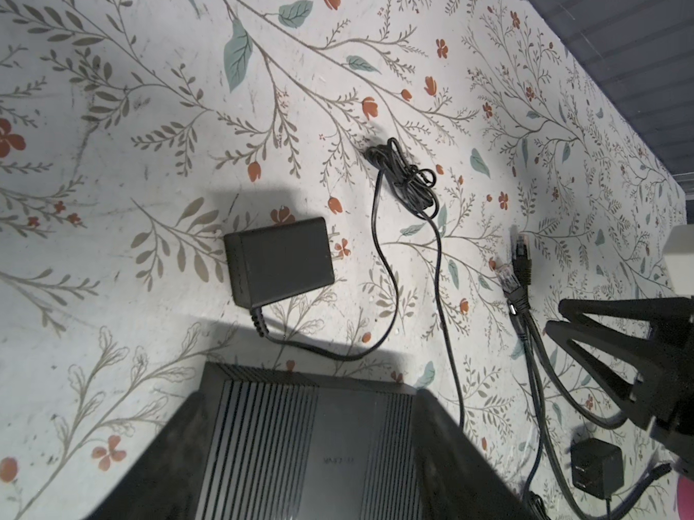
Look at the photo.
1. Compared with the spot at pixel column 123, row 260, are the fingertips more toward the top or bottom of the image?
bottom
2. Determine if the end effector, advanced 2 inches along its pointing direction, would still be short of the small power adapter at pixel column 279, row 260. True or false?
true
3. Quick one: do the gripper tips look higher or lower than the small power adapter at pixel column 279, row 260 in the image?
lower
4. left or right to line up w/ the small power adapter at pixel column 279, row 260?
left
